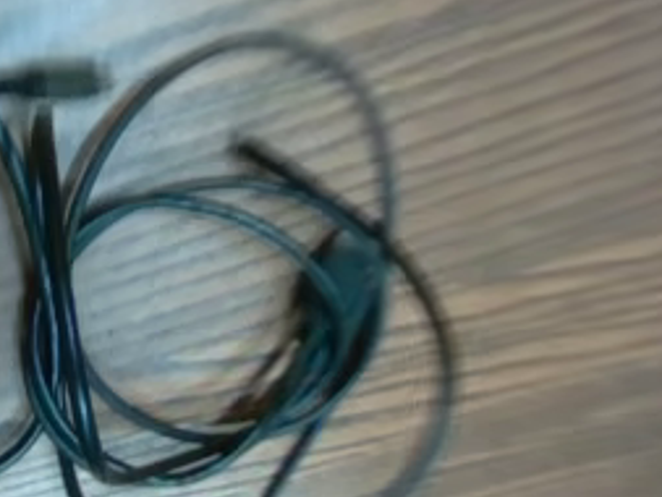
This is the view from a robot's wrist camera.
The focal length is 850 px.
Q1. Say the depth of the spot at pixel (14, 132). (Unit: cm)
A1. 25.0 cm

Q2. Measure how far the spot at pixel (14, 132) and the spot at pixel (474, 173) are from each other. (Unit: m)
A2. 0.164 m

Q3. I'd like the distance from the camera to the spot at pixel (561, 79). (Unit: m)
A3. 0.334 m

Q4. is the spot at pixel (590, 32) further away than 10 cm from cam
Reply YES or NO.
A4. YES

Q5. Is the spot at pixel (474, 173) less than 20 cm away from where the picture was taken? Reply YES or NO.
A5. NO

